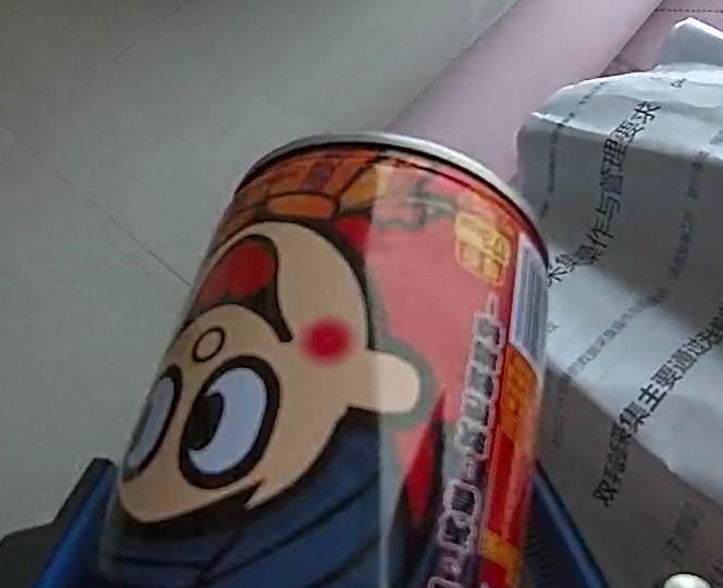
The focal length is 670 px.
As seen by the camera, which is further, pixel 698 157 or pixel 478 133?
pixel 478 133

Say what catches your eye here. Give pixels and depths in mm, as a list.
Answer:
- red drink can (344, 436): 78 mm

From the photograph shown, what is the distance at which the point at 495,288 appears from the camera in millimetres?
95

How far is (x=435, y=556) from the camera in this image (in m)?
0.07

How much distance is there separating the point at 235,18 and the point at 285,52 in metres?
0.12

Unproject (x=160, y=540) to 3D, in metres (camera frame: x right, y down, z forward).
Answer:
(-0.025, 0.031, 0.075)

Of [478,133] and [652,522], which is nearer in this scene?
[652,522]

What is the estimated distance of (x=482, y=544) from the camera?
81mm

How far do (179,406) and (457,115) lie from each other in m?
0.58

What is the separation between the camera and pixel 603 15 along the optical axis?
698 millimetres

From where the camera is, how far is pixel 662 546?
15.0 cm

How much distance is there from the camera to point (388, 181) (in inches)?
3.81

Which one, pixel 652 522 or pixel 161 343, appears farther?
pixel 161 343

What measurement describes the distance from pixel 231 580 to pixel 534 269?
6.6cm

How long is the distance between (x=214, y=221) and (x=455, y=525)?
0.71 m

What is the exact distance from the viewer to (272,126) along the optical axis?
810 mm

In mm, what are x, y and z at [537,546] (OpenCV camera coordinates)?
(29, 41, 99)

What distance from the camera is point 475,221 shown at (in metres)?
0.10
